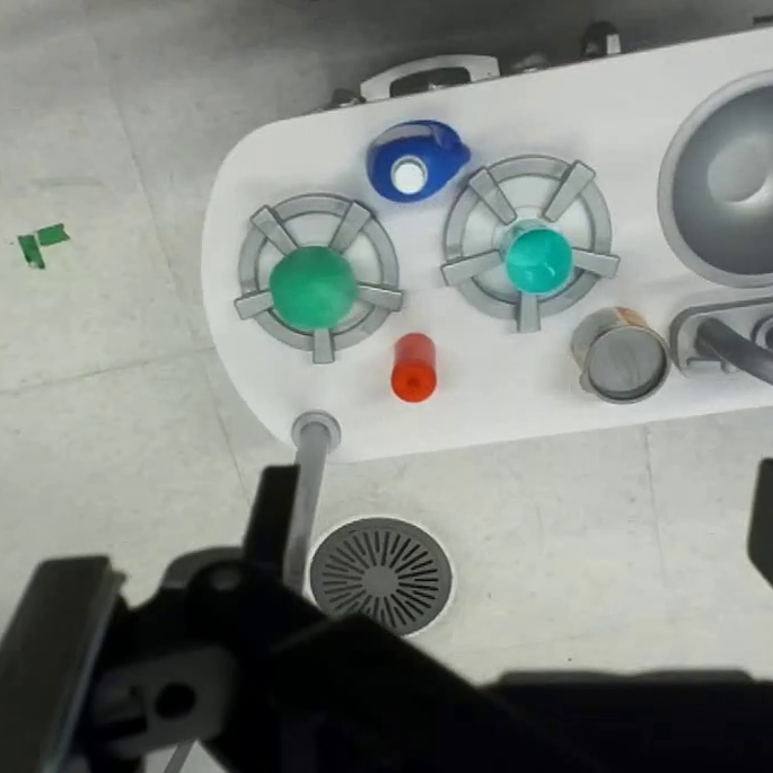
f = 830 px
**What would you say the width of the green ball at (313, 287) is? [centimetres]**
6.6 cm

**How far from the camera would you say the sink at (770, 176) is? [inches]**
26.5 in

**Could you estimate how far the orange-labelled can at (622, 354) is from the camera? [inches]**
25.2 in

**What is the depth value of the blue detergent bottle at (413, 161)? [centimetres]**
55.0 cm

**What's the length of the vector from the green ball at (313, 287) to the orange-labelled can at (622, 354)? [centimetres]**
24.3 cm

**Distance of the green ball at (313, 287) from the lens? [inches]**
24.3 in

